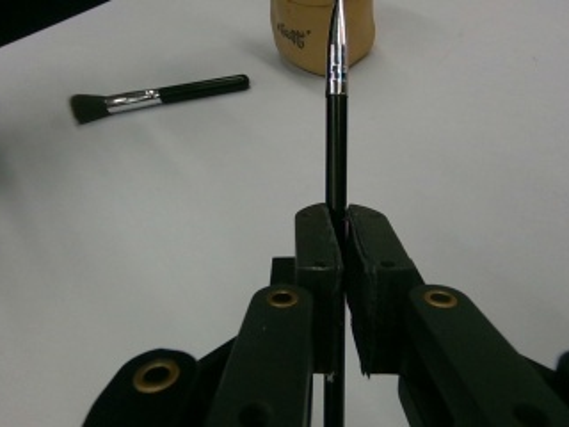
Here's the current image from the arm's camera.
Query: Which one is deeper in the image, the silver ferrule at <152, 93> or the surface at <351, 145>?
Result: the silver ferrule at <152, 93>
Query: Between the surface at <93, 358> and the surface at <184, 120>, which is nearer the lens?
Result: That's the surface at <93, 358>.
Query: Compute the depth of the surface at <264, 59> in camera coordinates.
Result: I'd estimate 33.9 cm.
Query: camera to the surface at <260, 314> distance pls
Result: Roughly 6.7 cm from the viewpoint.
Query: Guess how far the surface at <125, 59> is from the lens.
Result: 37.8 cm.
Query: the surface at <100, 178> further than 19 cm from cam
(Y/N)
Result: Y
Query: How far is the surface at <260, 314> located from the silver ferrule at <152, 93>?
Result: Roughly 29.7 cm.
